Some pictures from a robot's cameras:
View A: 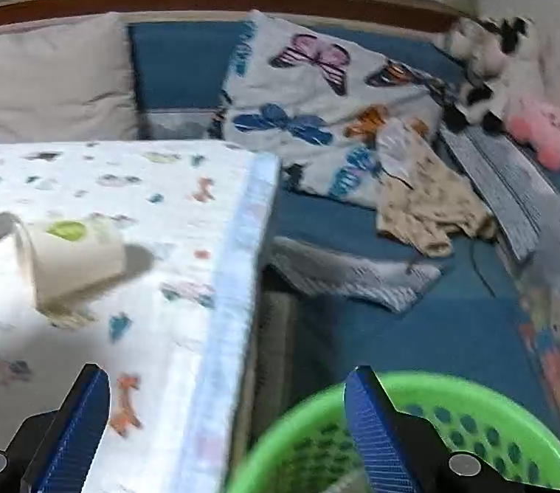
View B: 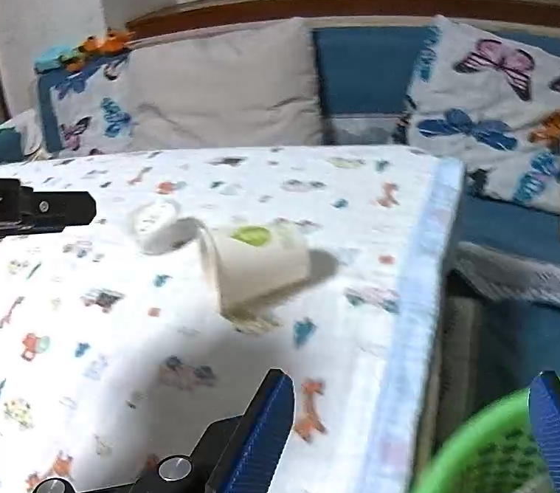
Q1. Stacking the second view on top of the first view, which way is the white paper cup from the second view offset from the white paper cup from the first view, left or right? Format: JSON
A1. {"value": "right"}

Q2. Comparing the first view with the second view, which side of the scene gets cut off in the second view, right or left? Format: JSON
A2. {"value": "right"}

